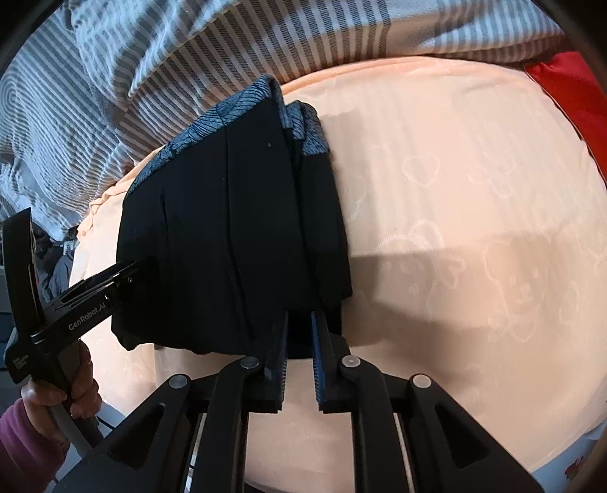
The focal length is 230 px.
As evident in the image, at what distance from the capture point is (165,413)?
0.157 feet

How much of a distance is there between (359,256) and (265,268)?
0.069 metres

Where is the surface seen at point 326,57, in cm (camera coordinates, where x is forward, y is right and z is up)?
(18.2, 2.8, 21.2)

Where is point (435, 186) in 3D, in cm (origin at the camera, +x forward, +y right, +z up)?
(15.2, 10.3, 5.2)

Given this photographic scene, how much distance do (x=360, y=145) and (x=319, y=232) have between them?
101mm

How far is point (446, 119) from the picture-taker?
153 millimetres

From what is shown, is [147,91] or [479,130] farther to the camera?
[147,91]

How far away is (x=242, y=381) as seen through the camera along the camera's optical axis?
0.214 ft

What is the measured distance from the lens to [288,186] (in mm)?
139

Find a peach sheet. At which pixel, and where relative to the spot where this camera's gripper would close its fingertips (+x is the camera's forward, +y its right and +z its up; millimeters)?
(455, 197), offset (15, 116, 80)

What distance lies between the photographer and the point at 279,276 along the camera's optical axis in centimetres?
13.7

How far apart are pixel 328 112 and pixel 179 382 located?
0.243m

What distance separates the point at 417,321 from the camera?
0.141 meters

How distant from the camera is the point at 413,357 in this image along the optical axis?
13.6cm

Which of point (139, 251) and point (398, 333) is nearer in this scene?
point (398, 333)

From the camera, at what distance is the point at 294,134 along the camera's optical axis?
0.143 m

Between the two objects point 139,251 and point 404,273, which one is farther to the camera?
point 139,251

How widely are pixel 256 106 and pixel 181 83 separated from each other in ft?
0.500
